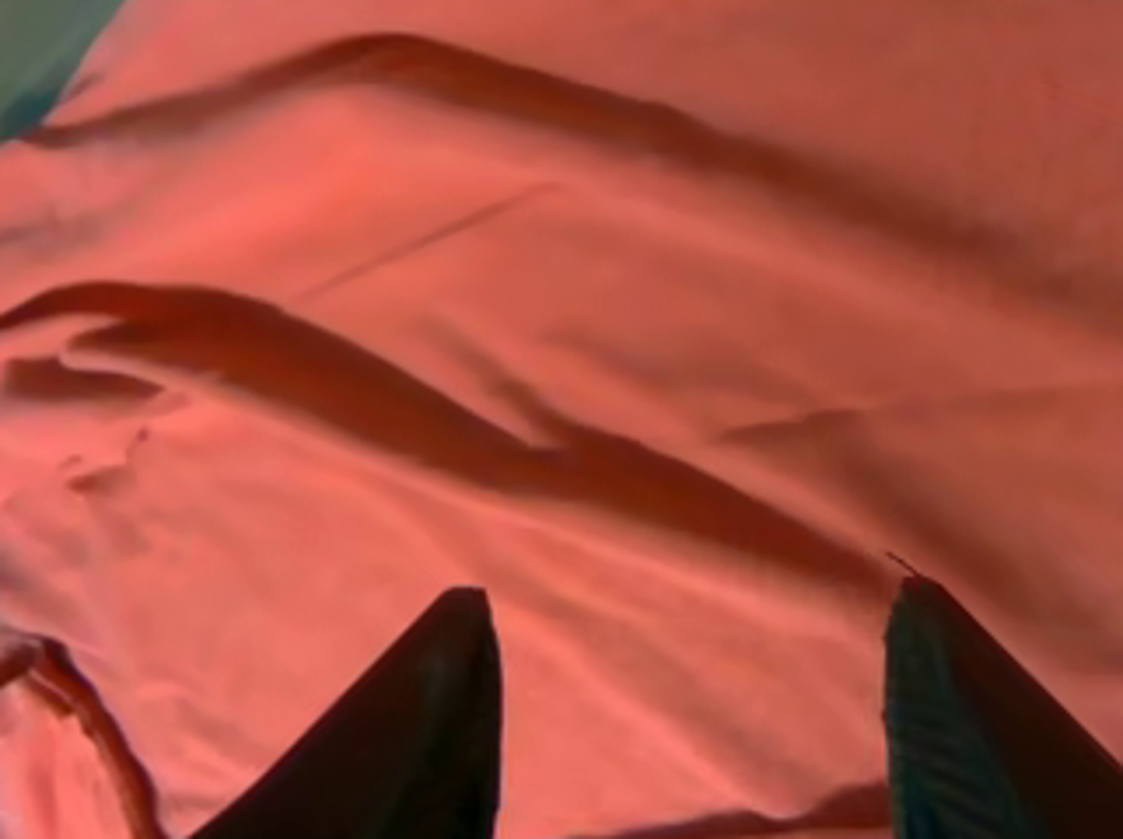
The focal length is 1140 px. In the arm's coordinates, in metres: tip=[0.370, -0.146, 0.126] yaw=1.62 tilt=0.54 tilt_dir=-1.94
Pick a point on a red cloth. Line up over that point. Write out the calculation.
Red cloth: at (963, 103)
Where the gripper would land: (1045, 306)
Offset right in the image ≈ -0.018 m
Offset up in the image ≈ 0.037 m
Image right, in the arm's axes = (cos(yaw), sin(yaw)) = (cos(1.62), sin(1.62)) = (-0.049, 0.999)
Image up, in the arm's axes = (-sin(yaw), cos(yaw)) = (-0.999, -0.049)
Move = offset right × image right + offset up × image up = -0.018 × (-0.049, 0.999) + 0.037 × (-0.999, -0.049) = (-0.036, -0.020) m
Target = tip + move = (0.370, -0.146) + (-0.036, -0.020) = (0.334, -0.166) m
Distance to move = √((-0.036)² + (-0.020)²) = 0.041 m
Lined up before the move (within 0.02 m)? 0.041 ≥ 0.02, so no
